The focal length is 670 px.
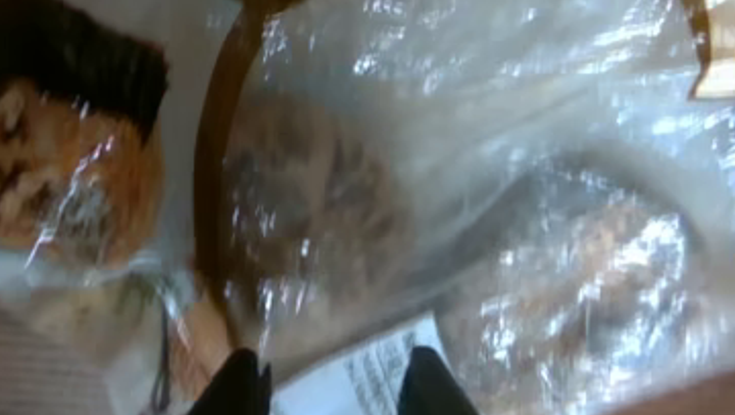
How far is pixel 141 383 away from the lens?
0.11 metres

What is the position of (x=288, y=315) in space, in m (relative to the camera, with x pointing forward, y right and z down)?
(0.105, -0.012, 0.017)

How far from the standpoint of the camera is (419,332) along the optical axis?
0.376ft

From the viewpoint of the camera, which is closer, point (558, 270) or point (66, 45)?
point (66, 45)

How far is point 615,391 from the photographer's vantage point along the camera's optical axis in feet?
0.41

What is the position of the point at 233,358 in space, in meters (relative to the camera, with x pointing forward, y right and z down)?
(0.089, -0.018, 0.020)

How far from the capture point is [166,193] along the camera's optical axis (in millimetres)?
94

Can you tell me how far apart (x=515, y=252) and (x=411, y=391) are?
0.04 m

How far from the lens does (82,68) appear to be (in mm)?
85

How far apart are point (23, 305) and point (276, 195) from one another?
4.4 cm

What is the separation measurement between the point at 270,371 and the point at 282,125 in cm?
4.1

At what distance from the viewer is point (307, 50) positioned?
0.10 meters

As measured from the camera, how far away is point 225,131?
95 mm

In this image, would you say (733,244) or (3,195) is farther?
(733,244)

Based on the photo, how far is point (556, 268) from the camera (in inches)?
4.47

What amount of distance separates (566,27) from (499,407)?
6.7 centimetres

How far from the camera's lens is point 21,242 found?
94 mm

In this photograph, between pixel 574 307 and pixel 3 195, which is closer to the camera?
pixel 3 195

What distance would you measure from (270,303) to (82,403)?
0.238 feet

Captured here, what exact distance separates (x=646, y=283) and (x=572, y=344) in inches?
0.64

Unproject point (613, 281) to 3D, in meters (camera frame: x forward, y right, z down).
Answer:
(0.116, 0.041, 0.012)
